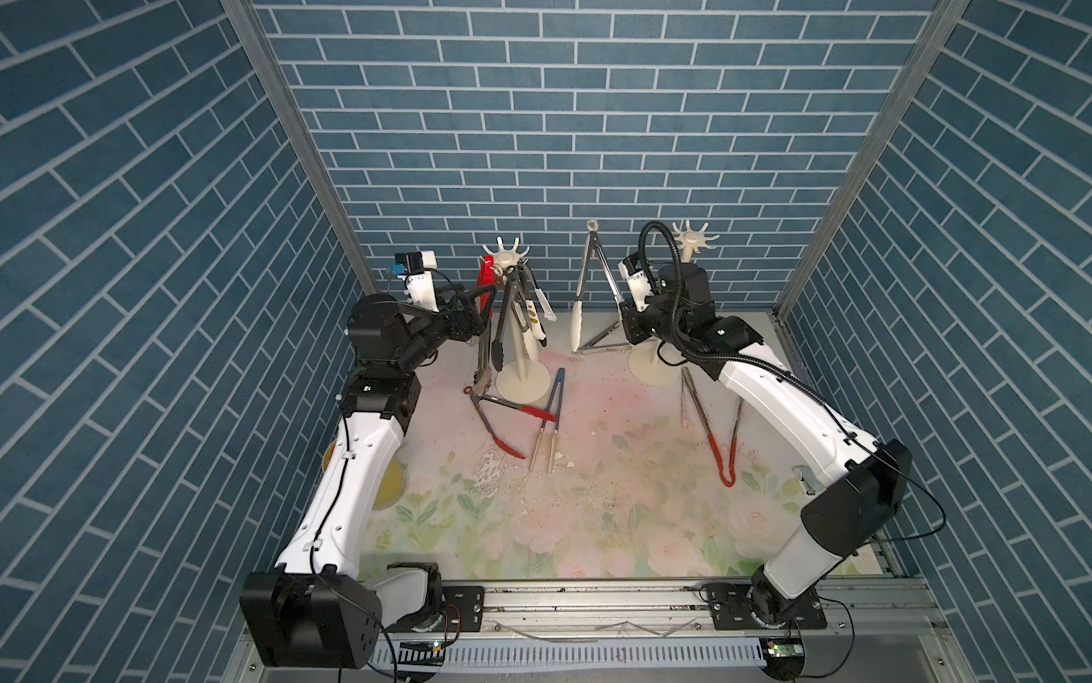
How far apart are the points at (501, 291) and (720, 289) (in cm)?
72.9
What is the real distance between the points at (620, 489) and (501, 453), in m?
0.27
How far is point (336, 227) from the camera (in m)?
1.02
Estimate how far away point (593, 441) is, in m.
0.97
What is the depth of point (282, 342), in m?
0.83
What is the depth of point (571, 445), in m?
0.96
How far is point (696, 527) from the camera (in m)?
0.85
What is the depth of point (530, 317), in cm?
82.1
